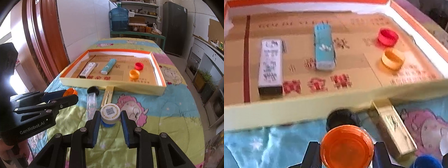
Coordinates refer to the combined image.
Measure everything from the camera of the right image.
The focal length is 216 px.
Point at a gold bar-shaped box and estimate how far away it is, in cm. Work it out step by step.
Position in the image: (394, 129)
Endpoints: (380, 137), (404, 123)
Size in the image = sqrt((404 - 380)^2 + (137 - 123)^2) = 28 px
Actual size ≈ 2.5 cm
Depth = focal length * actual size / size in the image = 216 * 2.5 / 28 = 19.3 cm
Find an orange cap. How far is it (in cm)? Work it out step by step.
Position in the image: (393, 59)
Endpoints: (383, 53), (403, 63)
Size in the image = sqrt((403 - 383)^2 + (63 - 53)^2) = 22 px
Actual size ≈ 3.0 cm
Depth = focal length * actual size / size in the image = 216 * 3.0 / 22 = 29.5 cm
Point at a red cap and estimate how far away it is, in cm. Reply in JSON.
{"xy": [387, 37], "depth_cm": 31.9}
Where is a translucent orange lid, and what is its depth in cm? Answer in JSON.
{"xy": [347, 151], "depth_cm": 12.0}
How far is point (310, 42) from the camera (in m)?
0.28
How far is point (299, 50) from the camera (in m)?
0.26
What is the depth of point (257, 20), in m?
0.30
